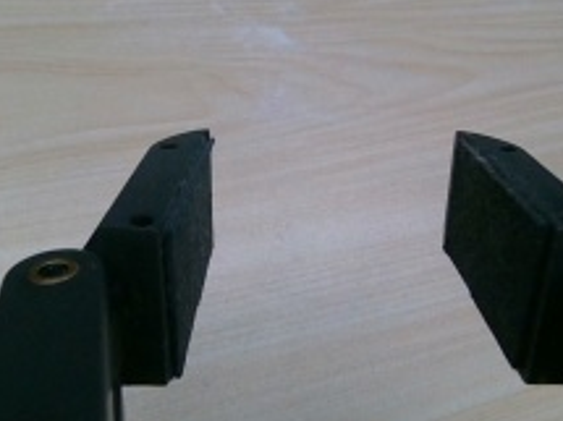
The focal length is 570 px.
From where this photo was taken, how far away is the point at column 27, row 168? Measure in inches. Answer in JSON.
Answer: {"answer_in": 7.5}
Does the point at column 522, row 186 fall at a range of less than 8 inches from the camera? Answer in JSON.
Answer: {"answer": true}
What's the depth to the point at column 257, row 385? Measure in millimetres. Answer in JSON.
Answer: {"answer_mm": 162}
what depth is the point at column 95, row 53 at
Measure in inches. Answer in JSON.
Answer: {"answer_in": 8.9}
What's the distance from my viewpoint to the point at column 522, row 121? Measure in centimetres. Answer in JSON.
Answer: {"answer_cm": 24.5}
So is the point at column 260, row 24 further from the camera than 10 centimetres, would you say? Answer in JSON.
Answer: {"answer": true}
